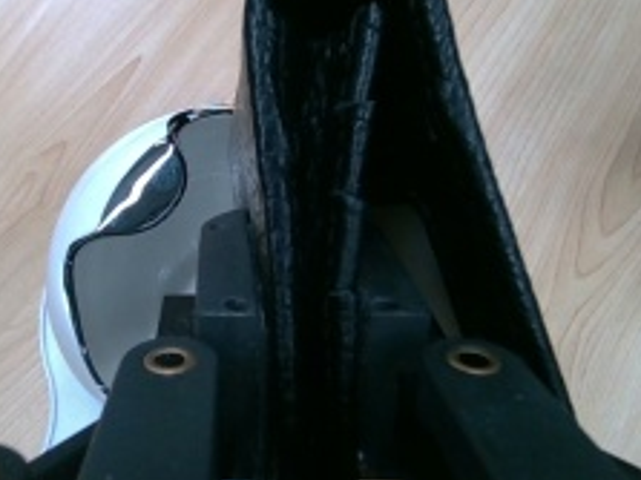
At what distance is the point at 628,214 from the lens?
0.354 meters

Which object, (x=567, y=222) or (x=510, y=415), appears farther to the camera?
(x=567, y=222)

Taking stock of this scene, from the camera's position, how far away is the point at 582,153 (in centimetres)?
36.5

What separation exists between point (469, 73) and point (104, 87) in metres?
0.215

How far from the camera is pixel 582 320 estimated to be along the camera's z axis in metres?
0.331

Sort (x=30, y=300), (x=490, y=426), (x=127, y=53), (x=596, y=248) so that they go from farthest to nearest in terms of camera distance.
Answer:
1. (x=127, y=53)
2. (x=596, y=248)
3. (x=30, y=300)
4. (x=490, y=426)

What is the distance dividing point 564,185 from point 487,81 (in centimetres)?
7.4

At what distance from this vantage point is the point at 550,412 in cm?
6.8

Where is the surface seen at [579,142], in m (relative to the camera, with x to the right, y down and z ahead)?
(0.140, -0.054, 0.367)

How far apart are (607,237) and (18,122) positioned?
33.2 cm

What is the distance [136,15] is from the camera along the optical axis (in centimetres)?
37.8

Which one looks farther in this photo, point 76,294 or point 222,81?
point 222,81

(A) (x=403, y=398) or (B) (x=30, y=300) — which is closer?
(A) (x=403, y=398)

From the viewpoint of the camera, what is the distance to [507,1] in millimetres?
400

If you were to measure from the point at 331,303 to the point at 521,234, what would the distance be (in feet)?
0.919

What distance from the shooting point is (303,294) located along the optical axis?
86 millimetres

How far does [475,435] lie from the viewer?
0.064 m

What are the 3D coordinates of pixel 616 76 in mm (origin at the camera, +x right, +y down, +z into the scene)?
(167, -94, 385)

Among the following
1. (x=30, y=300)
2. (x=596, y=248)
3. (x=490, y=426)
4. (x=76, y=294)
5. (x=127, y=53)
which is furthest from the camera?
(x=127, y=53)

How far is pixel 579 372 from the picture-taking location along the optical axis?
1.055ft

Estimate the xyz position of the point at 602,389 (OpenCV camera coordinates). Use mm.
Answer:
(131, 70, 320)

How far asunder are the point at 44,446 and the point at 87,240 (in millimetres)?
134

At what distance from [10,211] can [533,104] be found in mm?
301
